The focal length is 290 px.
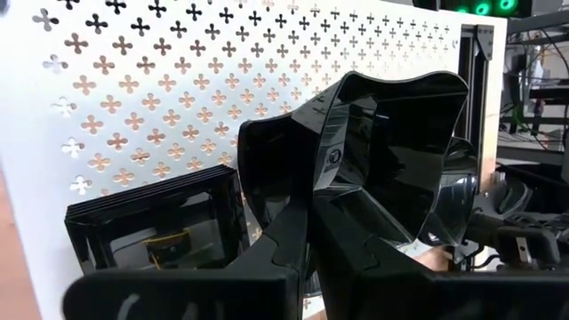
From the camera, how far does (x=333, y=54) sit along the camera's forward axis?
0.228 m

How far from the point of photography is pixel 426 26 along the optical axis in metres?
0.300

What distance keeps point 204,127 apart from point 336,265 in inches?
5.27

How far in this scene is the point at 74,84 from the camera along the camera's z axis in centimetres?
13.8

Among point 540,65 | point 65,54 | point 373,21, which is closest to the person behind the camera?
point 65,54

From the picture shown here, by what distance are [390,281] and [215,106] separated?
0.159 metres

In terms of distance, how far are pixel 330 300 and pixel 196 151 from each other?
5.06 inches

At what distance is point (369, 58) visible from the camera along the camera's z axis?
0.824ft

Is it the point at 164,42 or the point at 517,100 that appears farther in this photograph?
the point at 517,100

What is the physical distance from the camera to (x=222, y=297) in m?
0.035

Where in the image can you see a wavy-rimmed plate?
[391, 160]

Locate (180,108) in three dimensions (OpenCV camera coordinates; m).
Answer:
(-0.062, -0.032, 0.170)

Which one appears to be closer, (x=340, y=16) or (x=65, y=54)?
(x=65, y=54)

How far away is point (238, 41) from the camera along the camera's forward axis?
187mm

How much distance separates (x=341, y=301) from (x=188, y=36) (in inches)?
6.37

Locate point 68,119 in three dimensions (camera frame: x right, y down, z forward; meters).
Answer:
(-0.106, -0.021, 0.138)

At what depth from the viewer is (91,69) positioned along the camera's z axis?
0.463 feet

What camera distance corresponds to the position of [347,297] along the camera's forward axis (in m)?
0.067
